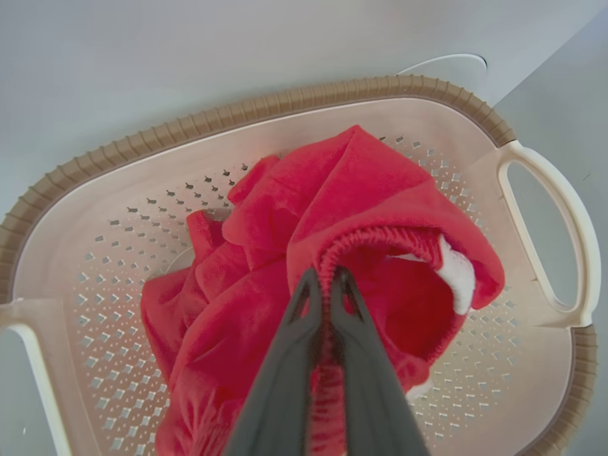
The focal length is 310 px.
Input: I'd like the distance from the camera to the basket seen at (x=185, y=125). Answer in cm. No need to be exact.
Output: Looks like 16 cm.
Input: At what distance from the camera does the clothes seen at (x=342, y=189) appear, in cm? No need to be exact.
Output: I'd estimate 12 cm.
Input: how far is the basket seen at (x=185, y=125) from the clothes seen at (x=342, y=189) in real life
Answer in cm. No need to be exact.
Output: roughly 9 cm
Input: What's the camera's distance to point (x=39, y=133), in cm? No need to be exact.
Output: Point (x=39, y=133) sits about 14 cm away.
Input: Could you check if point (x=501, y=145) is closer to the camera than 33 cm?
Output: Yes
